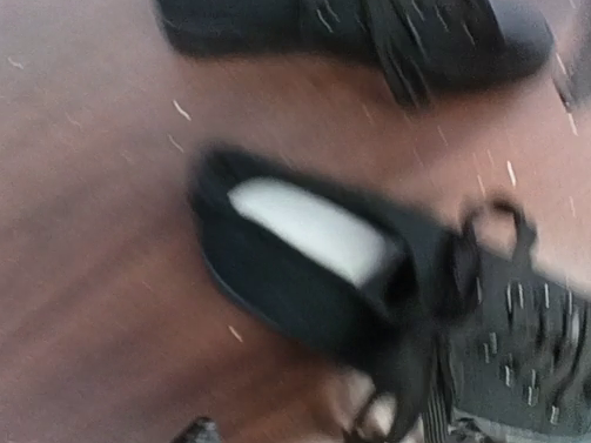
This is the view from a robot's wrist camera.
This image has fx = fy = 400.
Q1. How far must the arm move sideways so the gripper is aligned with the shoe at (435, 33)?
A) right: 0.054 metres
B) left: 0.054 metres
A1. A)

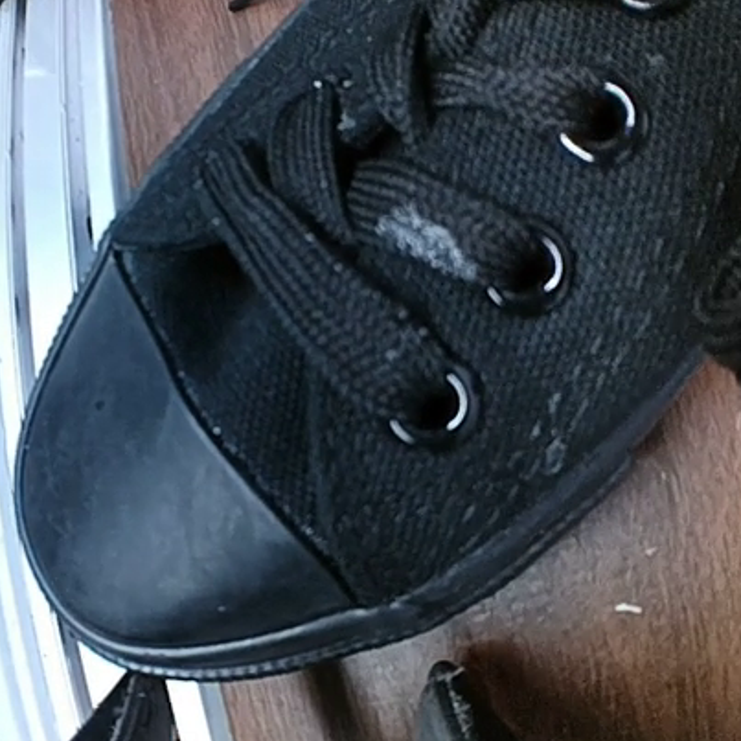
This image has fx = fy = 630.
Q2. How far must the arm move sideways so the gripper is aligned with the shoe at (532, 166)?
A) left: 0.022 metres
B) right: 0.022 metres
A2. B)

